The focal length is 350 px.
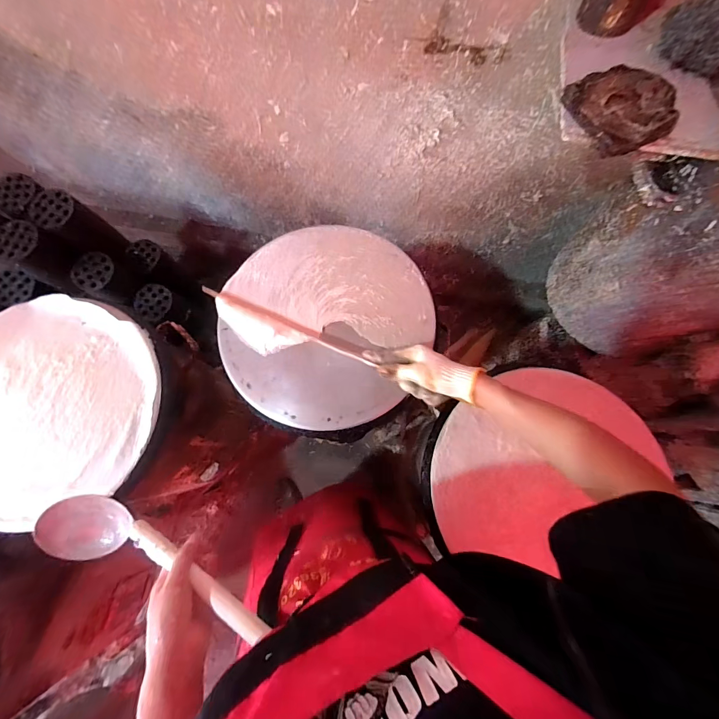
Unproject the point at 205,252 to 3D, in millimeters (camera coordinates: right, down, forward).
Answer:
(-676, -472, 1555)

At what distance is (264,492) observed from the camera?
137.6cm

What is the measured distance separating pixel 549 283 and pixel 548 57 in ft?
1.59

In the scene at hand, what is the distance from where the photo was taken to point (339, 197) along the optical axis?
1125 mm

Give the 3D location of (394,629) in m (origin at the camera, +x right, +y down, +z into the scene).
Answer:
(0.027, 0.207, 0.271)

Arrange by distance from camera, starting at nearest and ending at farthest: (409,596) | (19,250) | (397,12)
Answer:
(409,596) → (397,12) → (19,250)

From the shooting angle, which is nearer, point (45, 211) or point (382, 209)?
point (45, 211)

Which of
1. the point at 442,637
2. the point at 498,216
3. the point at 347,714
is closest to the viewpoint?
the point at 347,714

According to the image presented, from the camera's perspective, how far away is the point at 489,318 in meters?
1.44

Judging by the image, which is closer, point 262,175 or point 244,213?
point 262,175

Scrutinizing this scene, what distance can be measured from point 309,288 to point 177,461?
450 millimetres

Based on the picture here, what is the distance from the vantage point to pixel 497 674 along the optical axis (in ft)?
0.71

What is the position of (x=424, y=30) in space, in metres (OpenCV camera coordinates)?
(0.120, -0.609, 0.655)

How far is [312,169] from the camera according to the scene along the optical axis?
1033 millimetres

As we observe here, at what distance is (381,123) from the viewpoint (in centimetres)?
85.0

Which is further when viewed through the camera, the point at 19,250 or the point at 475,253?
the point at 475,253

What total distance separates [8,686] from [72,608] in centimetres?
13.3

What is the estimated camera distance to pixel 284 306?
0.62 m

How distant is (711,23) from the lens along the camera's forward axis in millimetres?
467

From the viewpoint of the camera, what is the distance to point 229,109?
896mm

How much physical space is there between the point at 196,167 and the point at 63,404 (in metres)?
0.87

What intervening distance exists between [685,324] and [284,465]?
1.26m

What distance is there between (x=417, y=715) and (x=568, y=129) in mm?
643
